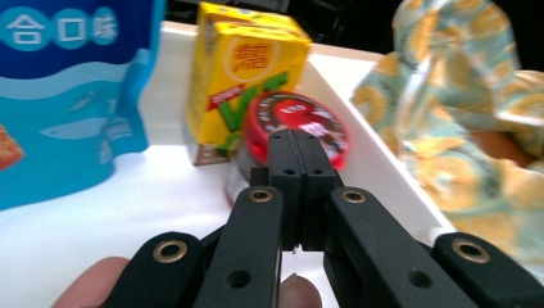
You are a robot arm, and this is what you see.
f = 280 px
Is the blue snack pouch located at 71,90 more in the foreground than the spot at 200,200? Yes.
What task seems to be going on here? Reaching for packaged groceries
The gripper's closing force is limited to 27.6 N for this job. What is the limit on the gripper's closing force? The closing force is limited to 27.6 N.
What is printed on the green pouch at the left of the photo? The pouch at the left is blue, not green, and it has white characters and a fish picture on it.
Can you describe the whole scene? A black gripper with its jaws together points into a white box-like area holding a blue pouch, a yellow carton and a jar with a red lid. Fingertips show at the bottom edge. A crumpled fabric with a yellow and pale blue-green pattern lies to the right.
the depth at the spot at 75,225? Close to 6.3 in.
